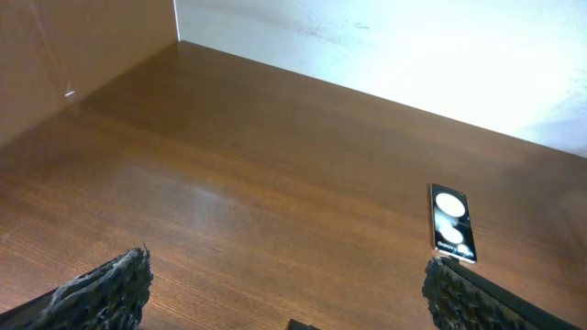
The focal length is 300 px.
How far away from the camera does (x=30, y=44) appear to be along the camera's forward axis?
19.33 inches

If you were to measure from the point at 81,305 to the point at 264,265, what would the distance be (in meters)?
0.374

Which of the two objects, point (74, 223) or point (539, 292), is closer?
point (74, 223)

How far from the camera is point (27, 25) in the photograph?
18.91 inches

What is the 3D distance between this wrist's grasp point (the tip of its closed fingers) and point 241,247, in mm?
360

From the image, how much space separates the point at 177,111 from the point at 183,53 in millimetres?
279

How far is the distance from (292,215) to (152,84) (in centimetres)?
47.3

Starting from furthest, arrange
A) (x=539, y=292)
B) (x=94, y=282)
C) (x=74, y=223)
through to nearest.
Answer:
(x=539, y=292) → (x=74, y=223) → (x=94, y=282)

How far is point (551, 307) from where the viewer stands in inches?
17.97

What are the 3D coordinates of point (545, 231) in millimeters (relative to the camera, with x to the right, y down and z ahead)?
(492, 129, 576)

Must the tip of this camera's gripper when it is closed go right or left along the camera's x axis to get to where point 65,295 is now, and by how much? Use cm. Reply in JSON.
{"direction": "left", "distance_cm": 5.0}

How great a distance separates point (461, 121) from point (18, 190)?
3.218ft

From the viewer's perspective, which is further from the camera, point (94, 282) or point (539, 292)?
point (539, 292)

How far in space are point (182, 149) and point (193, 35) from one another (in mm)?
481

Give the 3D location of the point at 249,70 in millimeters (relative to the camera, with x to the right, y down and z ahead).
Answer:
(-123, -266, 829)

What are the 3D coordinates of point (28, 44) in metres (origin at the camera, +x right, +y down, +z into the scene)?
(-0.440, -0.201, 0.489)

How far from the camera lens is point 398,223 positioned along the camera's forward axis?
524 millimetres

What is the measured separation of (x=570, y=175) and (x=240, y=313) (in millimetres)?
855

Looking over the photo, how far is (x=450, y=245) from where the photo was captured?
0.504 meters

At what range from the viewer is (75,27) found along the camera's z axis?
0.560 metres

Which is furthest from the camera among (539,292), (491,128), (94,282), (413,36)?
(491,128)

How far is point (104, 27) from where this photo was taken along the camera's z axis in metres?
0.622

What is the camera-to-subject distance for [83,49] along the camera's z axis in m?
0.587

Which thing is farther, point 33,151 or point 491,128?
point 491,128

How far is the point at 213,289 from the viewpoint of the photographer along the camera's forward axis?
15.19 inches

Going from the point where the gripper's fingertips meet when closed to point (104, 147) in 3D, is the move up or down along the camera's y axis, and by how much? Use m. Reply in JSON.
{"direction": "up", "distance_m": 0.067}

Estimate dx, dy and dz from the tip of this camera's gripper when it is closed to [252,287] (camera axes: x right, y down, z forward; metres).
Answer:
(-0.054, 0.129, 0.302)
